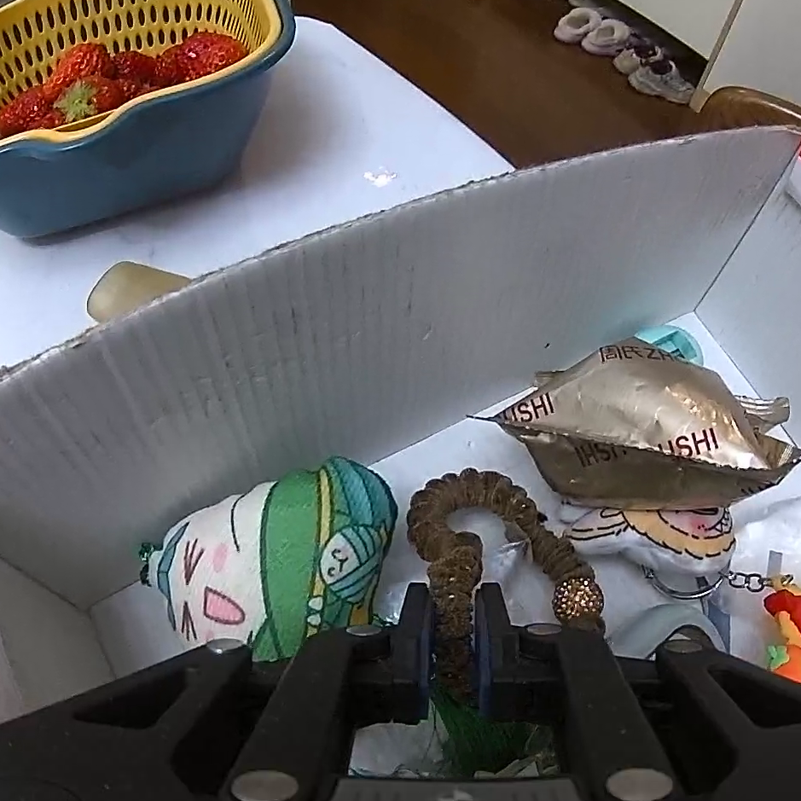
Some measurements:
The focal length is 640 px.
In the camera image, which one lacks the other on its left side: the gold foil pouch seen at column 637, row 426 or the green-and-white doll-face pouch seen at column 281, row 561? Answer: The green-and-white doll-face pouch.
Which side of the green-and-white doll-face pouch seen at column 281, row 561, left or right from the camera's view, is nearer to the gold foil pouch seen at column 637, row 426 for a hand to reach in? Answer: Right.
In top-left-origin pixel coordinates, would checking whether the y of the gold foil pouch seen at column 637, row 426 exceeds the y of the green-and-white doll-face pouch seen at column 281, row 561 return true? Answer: No.
